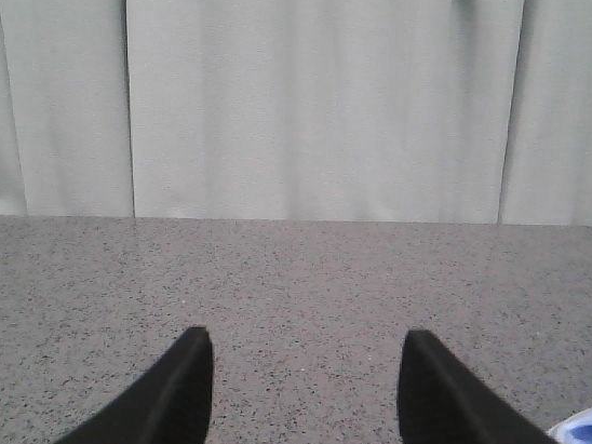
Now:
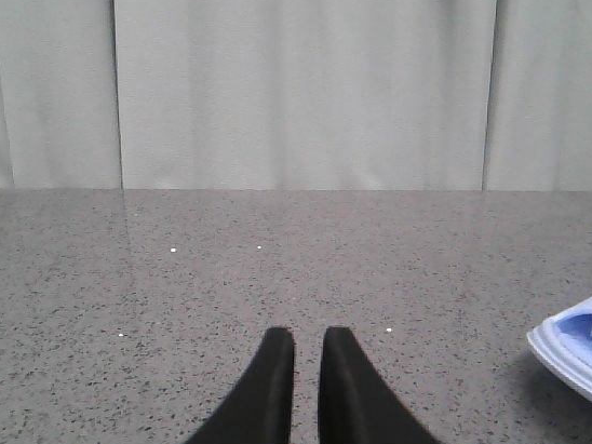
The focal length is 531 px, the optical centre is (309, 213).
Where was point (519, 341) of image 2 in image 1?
hidden
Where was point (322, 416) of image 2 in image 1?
on the gripper
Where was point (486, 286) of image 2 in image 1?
[498, 354]
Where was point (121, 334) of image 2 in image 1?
hidden
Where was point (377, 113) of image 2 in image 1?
[393, 145]
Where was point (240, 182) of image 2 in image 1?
[252, 208]
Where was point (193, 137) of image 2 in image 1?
[206, 165]
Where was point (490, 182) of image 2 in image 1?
[506, 214]
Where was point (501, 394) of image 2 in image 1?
out of view
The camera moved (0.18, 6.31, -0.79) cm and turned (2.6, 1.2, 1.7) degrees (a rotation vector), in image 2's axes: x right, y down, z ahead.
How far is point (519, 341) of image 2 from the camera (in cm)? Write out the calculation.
Same point in image 1: hidden, so can't triangulate
Depth by eye: about 33.0 cm
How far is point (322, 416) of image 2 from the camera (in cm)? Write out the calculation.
Same point in image 1: it moves with the camera, so can't triangulate
Depth by eye: about 10.3 cm
